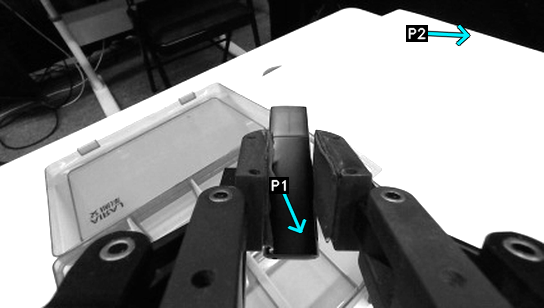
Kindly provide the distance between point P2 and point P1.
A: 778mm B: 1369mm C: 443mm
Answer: C
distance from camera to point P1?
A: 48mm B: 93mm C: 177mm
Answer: B
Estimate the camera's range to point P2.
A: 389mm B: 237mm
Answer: A
